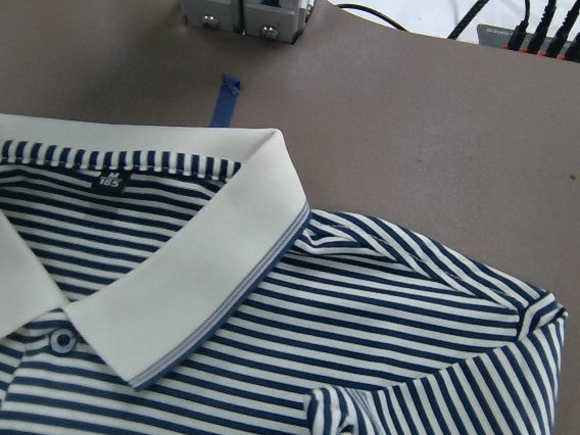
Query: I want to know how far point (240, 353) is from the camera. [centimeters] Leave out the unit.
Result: 20.2
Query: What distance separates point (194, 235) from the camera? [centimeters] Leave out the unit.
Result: 20.9
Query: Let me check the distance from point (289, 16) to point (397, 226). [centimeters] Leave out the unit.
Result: 12.3
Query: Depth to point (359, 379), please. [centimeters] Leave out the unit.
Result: 20.1
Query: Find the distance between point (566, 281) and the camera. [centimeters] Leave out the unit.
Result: 22.8
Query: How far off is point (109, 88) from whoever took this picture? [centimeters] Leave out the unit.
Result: 25.1
